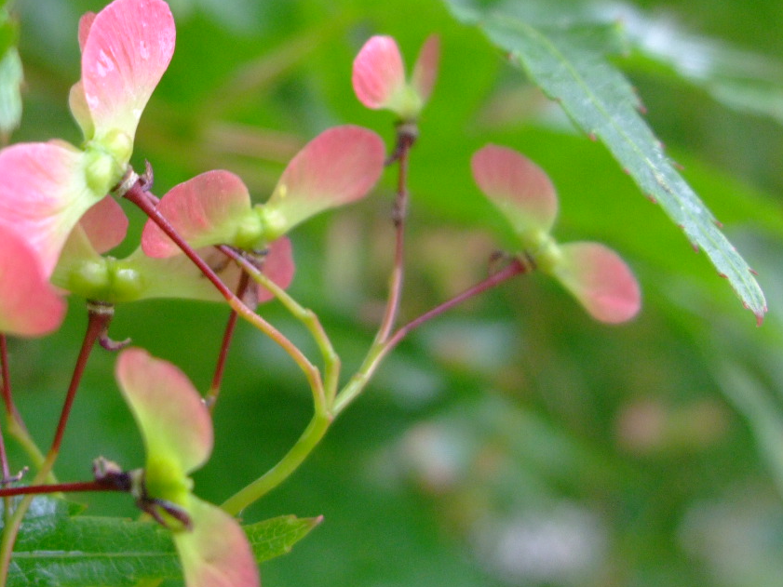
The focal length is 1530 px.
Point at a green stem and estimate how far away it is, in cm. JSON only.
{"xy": [299, 316], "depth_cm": 10.1}
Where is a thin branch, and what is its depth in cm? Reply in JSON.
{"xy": [222, 290], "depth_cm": 10.0}
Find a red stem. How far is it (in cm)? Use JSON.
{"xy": [401, 229], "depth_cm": 11.5}
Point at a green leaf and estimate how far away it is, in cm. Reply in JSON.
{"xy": [609, 115], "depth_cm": 10.8}
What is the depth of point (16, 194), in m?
0.09
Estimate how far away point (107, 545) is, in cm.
9.6
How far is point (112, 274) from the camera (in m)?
0.10
